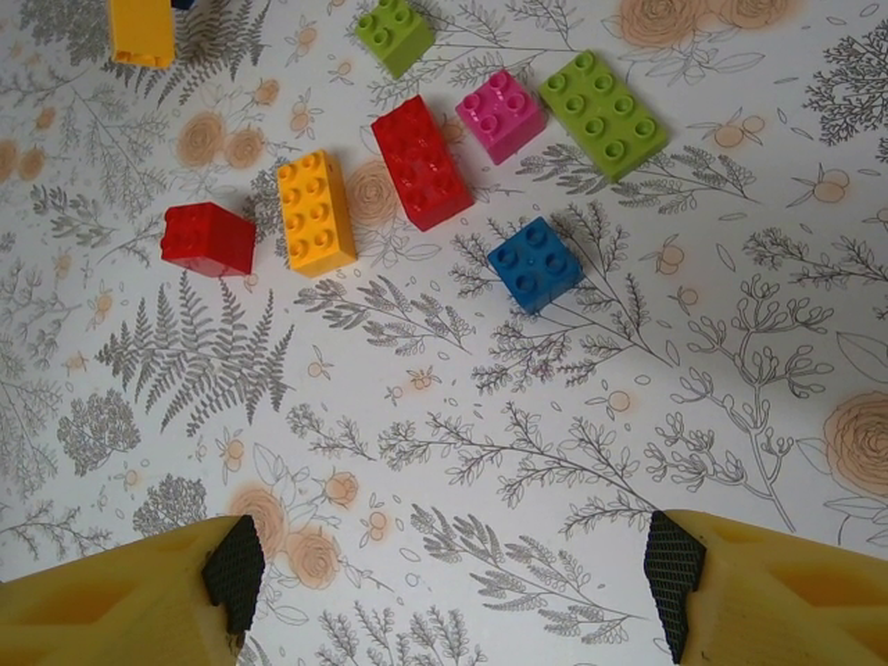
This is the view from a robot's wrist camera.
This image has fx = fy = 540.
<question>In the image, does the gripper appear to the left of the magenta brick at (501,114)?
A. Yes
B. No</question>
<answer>A</answer>
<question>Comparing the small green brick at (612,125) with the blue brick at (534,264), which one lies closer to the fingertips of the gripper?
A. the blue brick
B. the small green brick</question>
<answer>A</answer>
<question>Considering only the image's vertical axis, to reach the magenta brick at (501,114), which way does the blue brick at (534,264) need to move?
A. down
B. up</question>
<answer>B</answer>
